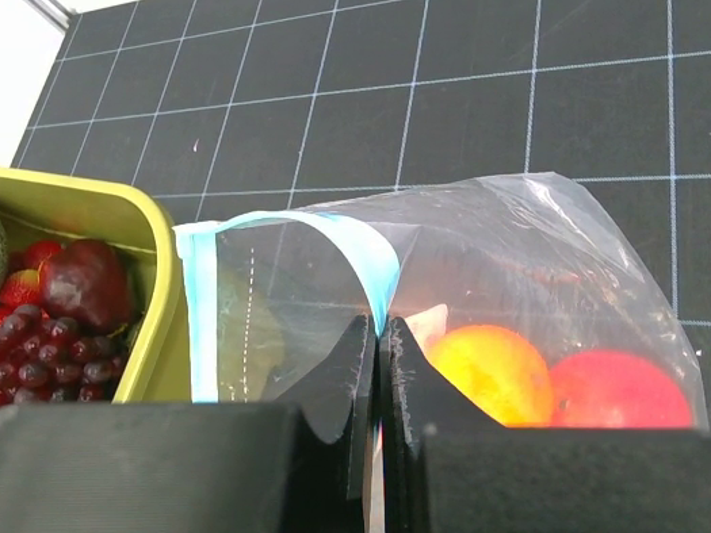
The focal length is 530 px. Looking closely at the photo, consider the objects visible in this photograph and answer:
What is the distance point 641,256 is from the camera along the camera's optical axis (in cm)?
35.6

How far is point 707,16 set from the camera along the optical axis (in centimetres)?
39.8

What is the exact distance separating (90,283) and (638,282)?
0.414 meters

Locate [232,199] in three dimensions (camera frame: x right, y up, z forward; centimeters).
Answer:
(-11.9, 6.5, 52.6)

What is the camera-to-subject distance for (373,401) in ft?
0.288

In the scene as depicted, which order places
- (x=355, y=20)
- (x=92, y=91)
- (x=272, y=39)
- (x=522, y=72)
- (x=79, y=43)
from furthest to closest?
(x=79, y=43) → (x=92, y=91) → (x=272, y=39) → (x=355, y=20) → (x=522, y=72)

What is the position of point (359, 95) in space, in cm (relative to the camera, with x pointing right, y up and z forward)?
(0.5, 16.4, 51.0)

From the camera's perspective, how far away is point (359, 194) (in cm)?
46.9

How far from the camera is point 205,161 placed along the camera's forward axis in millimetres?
561

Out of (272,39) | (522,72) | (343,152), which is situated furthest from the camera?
(272,39)

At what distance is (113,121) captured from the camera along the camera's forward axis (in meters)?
0.648

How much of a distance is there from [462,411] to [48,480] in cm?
6.3

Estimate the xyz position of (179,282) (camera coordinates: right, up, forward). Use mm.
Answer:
(-97, -9, 299)

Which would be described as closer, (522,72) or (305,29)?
(522,72)

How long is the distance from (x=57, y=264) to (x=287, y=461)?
0.465 meters

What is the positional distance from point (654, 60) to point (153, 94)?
1.734 ft

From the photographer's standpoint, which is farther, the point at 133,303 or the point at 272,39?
the point at 272,39

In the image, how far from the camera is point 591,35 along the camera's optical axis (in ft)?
1.420

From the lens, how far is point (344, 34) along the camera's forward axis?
1.794 ft

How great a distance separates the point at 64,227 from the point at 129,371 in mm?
237

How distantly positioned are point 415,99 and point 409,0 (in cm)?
12.4

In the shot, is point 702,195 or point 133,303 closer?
point 702,195

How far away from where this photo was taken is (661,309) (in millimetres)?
338
